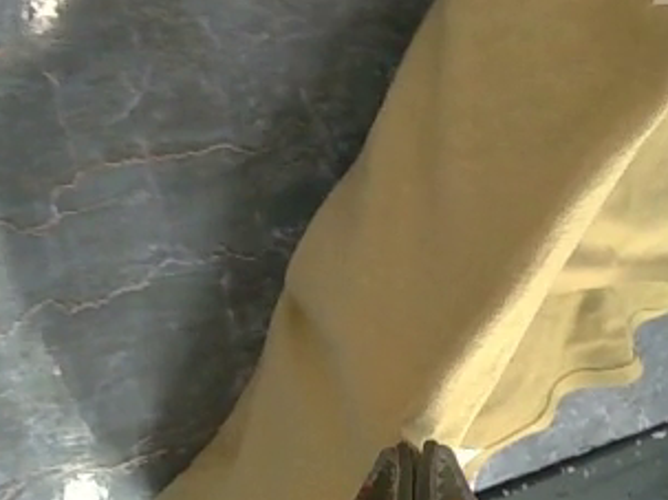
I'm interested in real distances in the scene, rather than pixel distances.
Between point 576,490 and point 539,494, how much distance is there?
30 mm

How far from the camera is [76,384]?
9.61 inches

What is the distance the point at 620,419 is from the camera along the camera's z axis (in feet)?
1.376

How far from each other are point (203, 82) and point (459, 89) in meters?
0.068

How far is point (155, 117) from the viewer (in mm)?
230

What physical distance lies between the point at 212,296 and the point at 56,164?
60 millimetres

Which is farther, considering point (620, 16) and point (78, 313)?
point (78, 313)

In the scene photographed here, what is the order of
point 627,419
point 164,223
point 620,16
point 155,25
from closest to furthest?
point 620,16 < point 155,25 < point 164,223 < point 627,419

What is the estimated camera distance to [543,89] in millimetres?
193

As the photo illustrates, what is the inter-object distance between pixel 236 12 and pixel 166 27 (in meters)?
0.019

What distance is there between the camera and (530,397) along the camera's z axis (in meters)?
0.354

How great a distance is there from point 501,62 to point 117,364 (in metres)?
0.134

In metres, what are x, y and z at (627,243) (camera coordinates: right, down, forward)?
(0.119, -0.003, 0.342)

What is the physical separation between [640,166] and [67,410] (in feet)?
0.741

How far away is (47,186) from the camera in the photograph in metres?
0.221

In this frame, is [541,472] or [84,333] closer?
[84,333]

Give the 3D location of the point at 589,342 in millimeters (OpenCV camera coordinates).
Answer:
(110, 40, 362)

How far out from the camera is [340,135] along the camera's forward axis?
263 mm

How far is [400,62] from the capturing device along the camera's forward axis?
10.44 inches

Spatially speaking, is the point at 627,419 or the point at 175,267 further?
the point at 627,419

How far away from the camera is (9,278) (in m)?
0.224

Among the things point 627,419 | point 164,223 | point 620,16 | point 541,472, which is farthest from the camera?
point 627,419

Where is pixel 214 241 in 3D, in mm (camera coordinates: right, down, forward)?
(-33, -2, 253)
